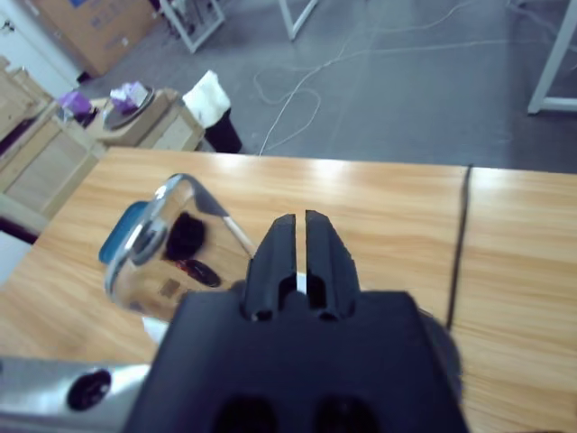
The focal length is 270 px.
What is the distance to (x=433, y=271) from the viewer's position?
39.0cm

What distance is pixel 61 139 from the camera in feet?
3.023

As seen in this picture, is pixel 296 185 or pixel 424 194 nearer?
pixel 424 194

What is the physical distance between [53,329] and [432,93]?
1988mm

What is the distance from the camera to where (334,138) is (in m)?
1.657

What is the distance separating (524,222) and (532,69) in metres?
1.763

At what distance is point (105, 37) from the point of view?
11.324 feet

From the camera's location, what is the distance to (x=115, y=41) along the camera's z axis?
3.574 meters

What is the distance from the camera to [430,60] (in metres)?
1.766

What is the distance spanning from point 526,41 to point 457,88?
604mm

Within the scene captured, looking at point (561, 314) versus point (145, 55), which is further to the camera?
point (145, 55)

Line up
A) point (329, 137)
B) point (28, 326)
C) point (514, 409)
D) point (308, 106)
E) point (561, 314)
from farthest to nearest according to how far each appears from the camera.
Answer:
point (308, 106) → point (329, 137) → point (28, 326) → point (561, 314) → point (514, 409)

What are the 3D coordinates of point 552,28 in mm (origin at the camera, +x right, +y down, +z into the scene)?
(1650, -1296, 1613)

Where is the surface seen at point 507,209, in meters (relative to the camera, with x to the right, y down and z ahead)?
(0.321, -0.030, 0.404)

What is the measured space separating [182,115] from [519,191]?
4.540ft

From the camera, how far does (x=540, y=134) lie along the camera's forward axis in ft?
4.166

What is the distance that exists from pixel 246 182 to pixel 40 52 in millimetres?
4570

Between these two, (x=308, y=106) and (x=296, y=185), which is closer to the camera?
(x=296, y=185)

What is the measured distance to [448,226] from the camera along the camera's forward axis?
1.367ft

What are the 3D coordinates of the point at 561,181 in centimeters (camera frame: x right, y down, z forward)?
(40.8, -7.3, 40.2)

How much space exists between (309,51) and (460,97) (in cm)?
134.3

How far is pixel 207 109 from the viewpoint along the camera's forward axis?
1.585m

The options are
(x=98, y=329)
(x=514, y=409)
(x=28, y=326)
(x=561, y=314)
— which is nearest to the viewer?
(x=514, y=409)
